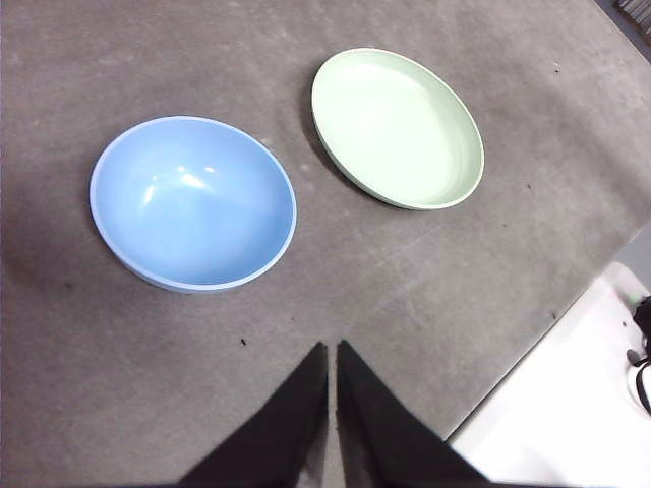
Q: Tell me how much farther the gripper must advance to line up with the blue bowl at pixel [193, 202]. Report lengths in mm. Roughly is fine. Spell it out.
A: two hundred forty-seven millimetres
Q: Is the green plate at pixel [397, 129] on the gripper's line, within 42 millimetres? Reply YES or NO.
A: NO
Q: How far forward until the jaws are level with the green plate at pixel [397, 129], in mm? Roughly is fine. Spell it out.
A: four hundred eleven millimetres
